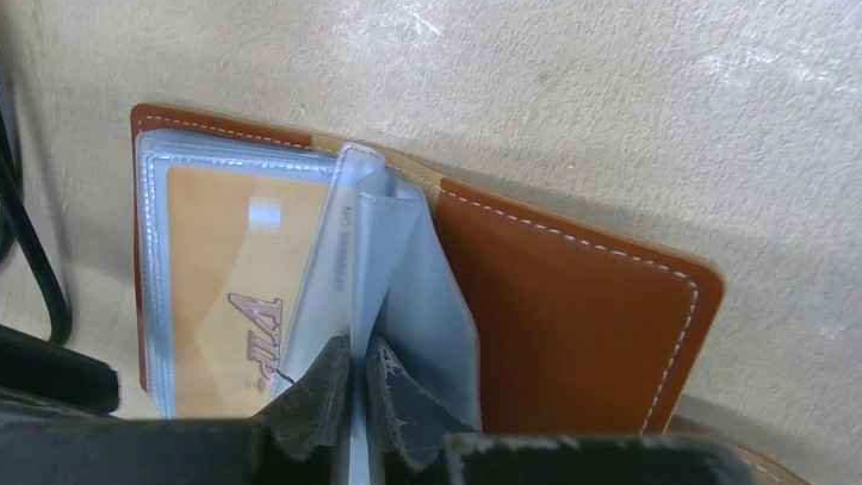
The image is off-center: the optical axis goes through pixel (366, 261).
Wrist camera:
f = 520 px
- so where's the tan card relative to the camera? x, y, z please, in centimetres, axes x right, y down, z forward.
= [-3.3, -1.2, 14.1]
